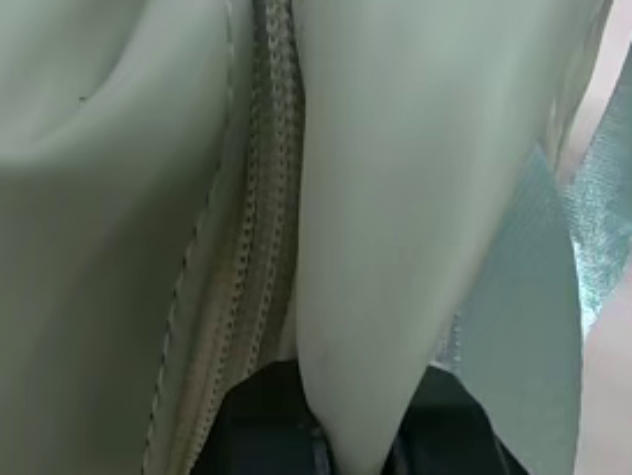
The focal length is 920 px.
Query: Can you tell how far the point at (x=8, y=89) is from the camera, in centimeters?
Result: 8.5
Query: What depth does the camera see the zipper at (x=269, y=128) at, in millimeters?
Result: 93
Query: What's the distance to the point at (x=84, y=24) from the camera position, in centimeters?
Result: 9.1
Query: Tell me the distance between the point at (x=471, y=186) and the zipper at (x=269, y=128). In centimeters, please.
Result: 2.6
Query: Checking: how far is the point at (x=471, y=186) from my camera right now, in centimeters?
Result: 7.5
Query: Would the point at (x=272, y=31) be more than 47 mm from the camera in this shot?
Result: Yep.
